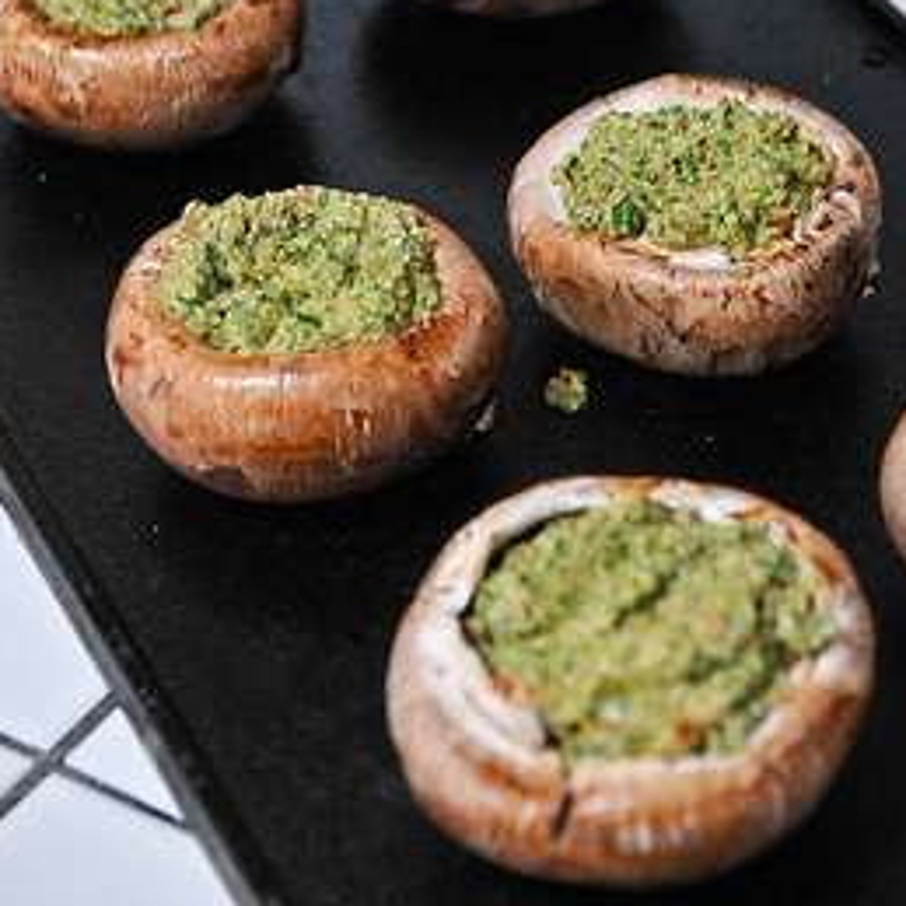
Q1. Need to know how long the green pesto filling located at x=648, y=627 is before moving on.
A1. 1.8 inches.

Q2. To pick up the stuffed mushroom located at x=627, y=680, how wide is it across?
A2. 2.4 inches.

Q3. From this photo, how wide is the brown mushroom located at x=627, y=792?
A3. 2.3 inches.

Q4. How much distance separates the camera from the stuffed mushroom located at x=627, y=680?
A4. 16.1 inches.

